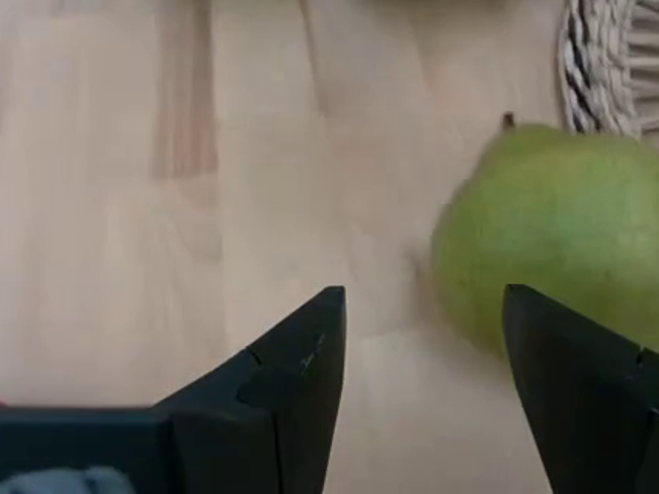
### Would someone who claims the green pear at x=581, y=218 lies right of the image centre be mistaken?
no

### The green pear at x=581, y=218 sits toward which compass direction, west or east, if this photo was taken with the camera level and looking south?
west

